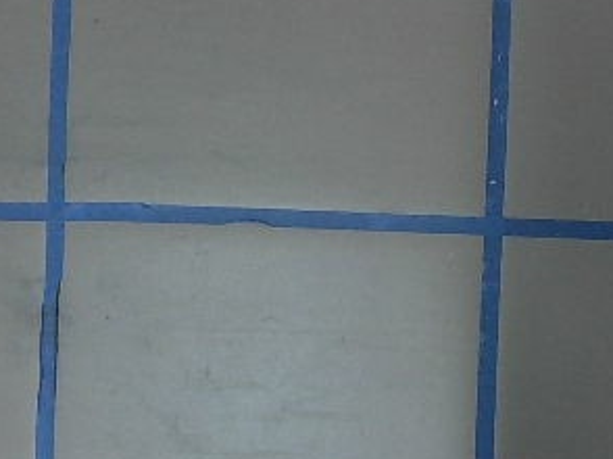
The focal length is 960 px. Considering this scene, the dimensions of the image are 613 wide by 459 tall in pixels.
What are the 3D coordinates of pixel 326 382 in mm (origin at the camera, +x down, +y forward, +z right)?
(83, 529, 11)

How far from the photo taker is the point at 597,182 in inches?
19.93

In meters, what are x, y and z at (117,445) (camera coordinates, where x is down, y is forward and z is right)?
(0.119, 0.546, -0.103)

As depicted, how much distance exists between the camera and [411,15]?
516mm

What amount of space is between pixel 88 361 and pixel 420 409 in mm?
185

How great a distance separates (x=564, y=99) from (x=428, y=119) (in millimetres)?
73

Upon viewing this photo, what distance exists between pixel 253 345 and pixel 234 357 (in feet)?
0.04

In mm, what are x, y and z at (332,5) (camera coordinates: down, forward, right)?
(-122, 521, 14)

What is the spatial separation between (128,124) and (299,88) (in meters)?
0.10

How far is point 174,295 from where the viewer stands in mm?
539

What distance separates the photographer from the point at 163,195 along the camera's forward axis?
53.7cm

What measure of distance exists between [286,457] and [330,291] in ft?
0.31

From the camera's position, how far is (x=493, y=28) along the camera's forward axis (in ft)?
1.68

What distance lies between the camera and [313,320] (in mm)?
529

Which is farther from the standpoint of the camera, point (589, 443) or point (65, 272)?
point (65, 272)

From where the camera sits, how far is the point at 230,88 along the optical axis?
1.740 feet

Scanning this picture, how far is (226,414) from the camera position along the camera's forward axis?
1.762 feet

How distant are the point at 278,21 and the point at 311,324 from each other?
166 millimetres

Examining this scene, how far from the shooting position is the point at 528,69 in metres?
0.51

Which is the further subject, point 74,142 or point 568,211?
point 74,142
